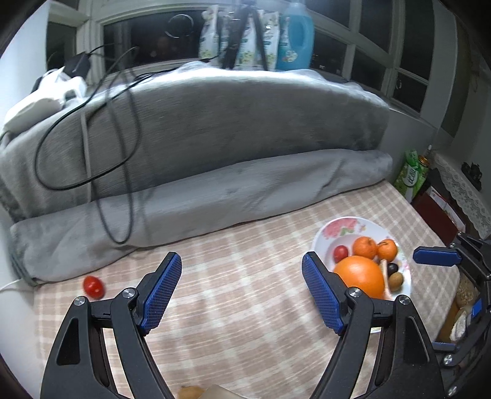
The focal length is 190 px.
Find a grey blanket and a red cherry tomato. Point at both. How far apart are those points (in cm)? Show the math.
Grey blanket: pixel (222, 207), depth ≈ 24.8 cm
Red cherry tomato: pixel (92, 286), depth ≈ 16.3 cm
Difference in the image plane ≈ 18.8 cm
Depth difference = 24.8 − 16.3 = 8.5 cm
Distance = √(difference in the image plane² + depth difference²) = √(18.8² + 8.5²) = 20.6 cm
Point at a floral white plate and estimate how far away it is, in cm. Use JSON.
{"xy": [341, 230], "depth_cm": 25.3}
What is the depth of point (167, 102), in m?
0.176
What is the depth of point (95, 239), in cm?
19.2
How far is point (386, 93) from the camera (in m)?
1.229
